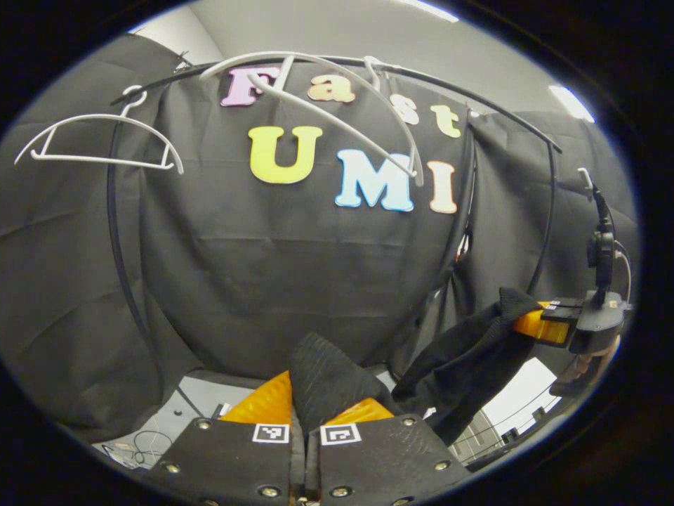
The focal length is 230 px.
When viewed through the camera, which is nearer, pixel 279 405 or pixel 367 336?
pixel 279 405

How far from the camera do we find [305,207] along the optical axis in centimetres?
63.2

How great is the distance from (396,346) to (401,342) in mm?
30

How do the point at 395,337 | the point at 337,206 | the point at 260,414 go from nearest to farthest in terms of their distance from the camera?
the point at 260,414 → the point at 337,206 → the point at 395,337

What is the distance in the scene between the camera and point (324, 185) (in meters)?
0.618

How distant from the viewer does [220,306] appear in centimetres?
69.7

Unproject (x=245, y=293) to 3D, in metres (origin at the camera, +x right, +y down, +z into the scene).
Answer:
(-0.306, 0.156, 0.698)

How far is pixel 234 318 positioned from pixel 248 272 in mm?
215

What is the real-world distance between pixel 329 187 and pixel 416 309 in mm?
571

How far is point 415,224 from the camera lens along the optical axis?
2.232 feet

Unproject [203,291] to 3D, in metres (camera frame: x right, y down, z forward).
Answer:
(-0.466, 0.155, 0.677)

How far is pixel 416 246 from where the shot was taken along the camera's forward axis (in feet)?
2.303

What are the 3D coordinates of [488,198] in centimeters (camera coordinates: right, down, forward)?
(54.1, -21.3, 63.7)

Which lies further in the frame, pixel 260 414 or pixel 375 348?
pixel 375 348

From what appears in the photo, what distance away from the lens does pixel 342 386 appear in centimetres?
9.5

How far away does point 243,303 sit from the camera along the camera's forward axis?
27.80 inches

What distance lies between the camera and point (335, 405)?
8.1 cm

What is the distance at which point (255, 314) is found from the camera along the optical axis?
0.721 m

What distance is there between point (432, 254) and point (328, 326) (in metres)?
0.462

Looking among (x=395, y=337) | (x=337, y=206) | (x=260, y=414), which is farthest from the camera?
(x=395, y=337)

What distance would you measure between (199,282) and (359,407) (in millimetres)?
769

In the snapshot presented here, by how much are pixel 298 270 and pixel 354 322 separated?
0.296 metres
